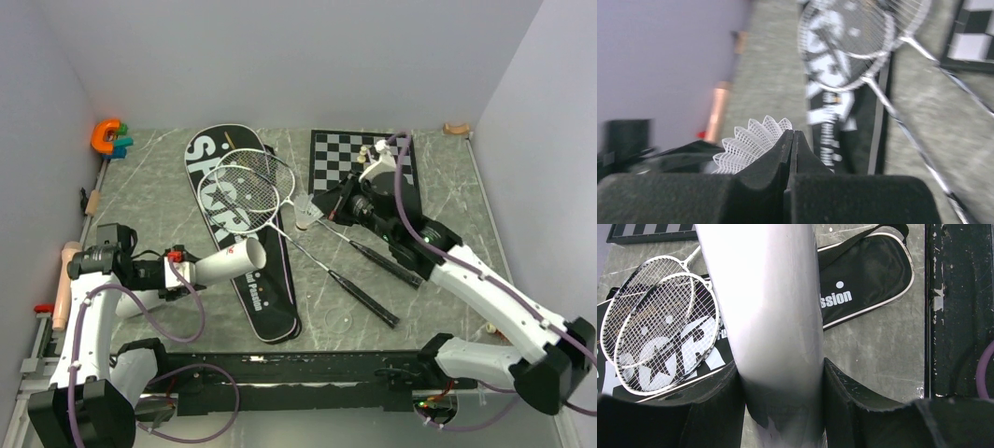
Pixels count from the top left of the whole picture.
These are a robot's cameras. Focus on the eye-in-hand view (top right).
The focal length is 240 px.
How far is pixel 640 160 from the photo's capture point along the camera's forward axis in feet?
1.306

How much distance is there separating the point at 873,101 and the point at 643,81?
0.591 metres

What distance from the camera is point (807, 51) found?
1.767 feet

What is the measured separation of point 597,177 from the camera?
0.356 m

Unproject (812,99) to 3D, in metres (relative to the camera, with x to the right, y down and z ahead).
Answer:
(0.038, -0.027, 0.498)

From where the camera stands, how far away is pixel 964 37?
314mm

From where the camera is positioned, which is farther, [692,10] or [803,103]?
[692,10]

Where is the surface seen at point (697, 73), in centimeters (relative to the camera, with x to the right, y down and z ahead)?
(-30.0, -11.8, 72.6)

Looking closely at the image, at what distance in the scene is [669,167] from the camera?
349 millimetres

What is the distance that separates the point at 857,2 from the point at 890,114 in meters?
0.240

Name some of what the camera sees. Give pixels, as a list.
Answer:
- shuttlecock (748, 141)

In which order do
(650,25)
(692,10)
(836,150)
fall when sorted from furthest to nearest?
(692,10)
(650,25)
(836,150)

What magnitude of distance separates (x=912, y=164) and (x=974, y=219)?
0.318 feet

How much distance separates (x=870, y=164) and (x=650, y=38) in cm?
62.8

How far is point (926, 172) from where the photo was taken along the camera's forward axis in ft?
1.109

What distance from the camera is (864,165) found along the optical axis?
0.390m

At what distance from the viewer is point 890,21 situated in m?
0.402

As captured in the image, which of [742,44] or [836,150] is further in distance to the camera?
[742,44]
